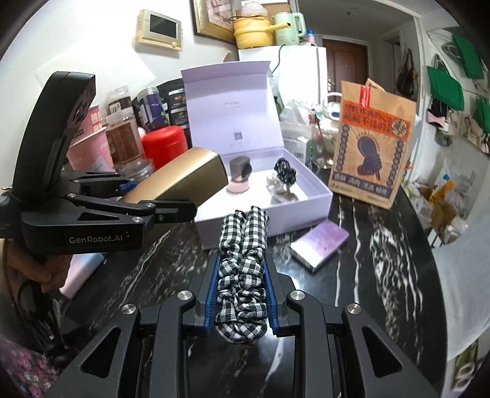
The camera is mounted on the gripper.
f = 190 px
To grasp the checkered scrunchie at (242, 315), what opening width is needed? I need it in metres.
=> 0.024 m.
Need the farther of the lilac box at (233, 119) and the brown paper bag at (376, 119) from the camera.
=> The lilac box.
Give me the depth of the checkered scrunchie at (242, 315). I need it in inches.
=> 3.3 in.
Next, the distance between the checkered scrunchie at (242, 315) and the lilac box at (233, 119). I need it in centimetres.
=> 43.7 cm.
